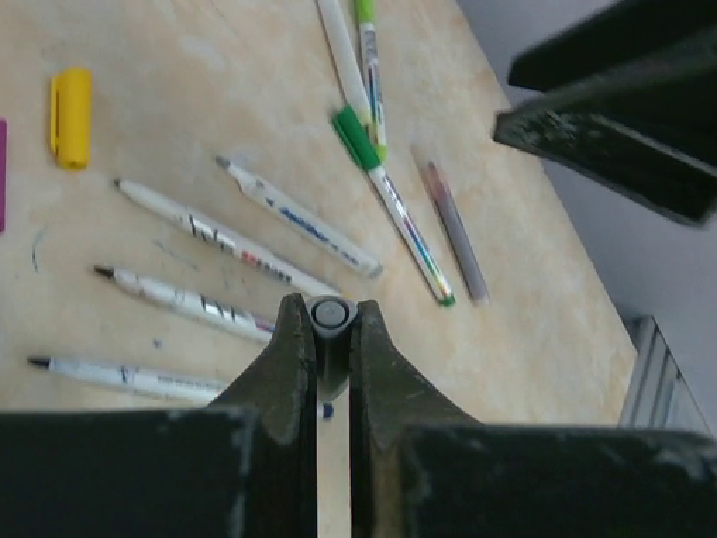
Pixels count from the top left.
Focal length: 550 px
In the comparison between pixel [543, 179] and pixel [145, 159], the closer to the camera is pixel [145, 159].
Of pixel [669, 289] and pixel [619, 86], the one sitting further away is pixel [669, 289].
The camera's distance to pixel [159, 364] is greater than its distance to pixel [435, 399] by 14 cm.
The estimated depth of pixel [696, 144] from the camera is 18 cm.
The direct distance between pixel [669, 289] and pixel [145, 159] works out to 55 cm.
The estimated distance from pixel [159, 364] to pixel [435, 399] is 17 cm.
